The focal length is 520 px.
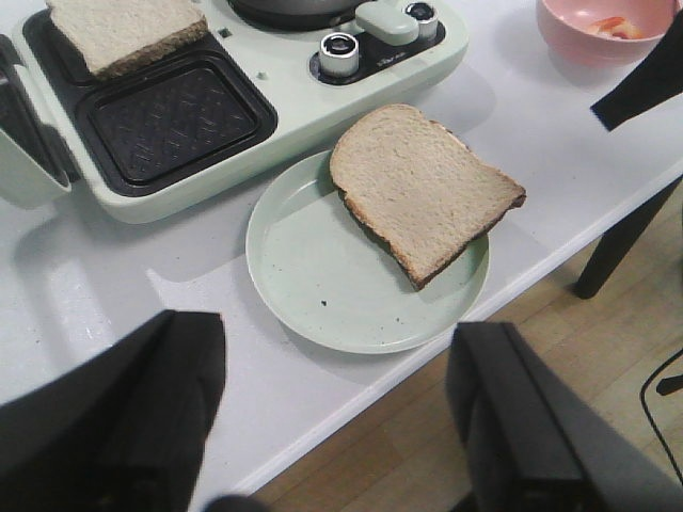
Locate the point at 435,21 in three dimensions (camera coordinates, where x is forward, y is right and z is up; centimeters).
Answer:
(45.3, 8.0, 18.1)

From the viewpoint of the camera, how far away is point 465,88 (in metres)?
0.517

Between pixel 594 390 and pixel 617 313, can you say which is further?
pixel 617 313

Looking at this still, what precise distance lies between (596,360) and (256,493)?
107.9 cm

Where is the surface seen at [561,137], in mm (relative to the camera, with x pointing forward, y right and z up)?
(482, 201, 87)

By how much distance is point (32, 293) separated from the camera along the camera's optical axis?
15.42 inches

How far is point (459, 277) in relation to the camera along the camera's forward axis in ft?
1.309

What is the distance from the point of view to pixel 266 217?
416mm

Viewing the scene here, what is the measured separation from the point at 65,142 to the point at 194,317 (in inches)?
13.30

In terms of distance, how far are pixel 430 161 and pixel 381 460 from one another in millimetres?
835

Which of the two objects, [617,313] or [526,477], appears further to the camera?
[617,313]

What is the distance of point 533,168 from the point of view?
463 millimetres

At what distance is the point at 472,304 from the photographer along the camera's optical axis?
1.202 feet

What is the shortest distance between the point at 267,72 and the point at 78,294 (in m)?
0.229

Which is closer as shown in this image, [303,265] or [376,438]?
[303,265]

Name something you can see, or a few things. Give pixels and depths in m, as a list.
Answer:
- pink bowl (566, 32): 0.485 m
- plate (319, 267): 0.402 m
- shrimp (613, 26): 0.536 m

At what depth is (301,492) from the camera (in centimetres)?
103.7

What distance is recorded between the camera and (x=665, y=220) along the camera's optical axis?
140.0cm
